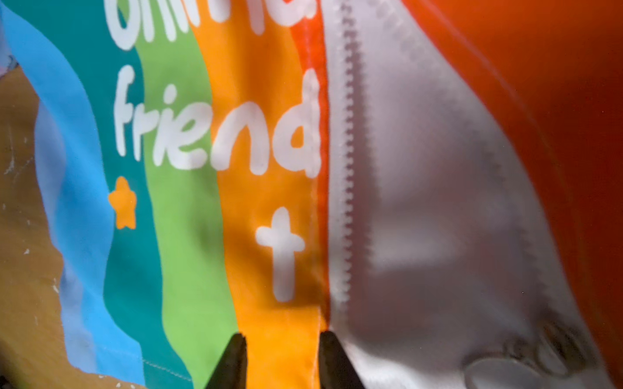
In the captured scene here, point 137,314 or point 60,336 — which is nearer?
point 137,314

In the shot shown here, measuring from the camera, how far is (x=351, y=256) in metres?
0.101

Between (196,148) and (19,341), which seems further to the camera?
(19,341)

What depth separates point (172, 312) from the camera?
123 millimetres

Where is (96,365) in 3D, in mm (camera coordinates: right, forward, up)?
(-133, 171, -99)

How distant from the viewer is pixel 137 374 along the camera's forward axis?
16.4 centimetres

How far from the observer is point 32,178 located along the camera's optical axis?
20.2 cm

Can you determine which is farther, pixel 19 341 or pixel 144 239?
pixel 19 341

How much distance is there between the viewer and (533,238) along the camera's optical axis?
8.2cm

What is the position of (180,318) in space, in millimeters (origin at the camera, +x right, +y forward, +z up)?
(-57, 123, -50)

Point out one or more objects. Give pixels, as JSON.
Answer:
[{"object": "pull ring", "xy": [500, 380]}]

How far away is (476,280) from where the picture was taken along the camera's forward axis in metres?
0.090

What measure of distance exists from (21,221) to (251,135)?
10.45 inches

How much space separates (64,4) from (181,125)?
7.5 centimetres

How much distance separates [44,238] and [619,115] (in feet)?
1.041

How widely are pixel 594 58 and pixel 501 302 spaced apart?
60mm

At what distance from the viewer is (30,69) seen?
0.123 metres

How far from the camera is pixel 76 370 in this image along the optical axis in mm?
234
